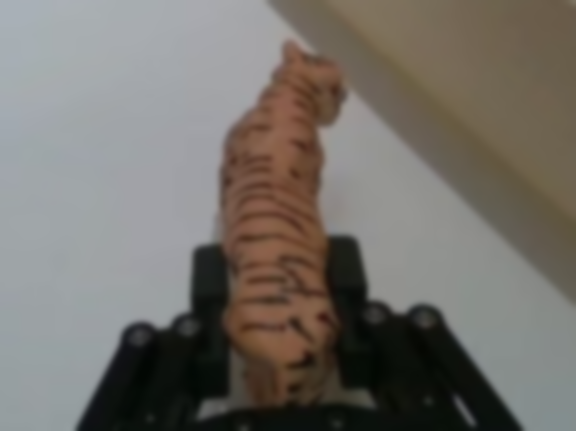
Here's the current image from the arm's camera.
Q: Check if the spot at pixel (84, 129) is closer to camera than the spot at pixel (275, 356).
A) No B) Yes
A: A
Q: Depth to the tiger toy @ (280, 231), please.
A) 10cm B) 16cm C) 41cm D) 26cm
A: B
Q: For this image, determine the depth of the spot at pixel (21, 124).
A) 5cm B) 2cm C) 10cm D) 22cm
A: D
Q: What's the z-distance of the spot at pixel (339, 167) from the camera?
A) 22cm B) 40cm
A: A
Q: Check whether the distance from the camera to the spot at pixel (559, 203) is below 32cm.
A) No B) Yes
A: B
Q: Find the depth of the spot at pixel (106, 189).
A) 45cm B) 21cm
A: B
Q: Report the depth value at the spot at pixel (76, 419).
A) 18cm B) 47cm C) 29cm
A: A
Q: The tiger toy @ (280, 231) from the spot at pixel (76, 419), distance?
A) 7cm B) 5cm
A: A
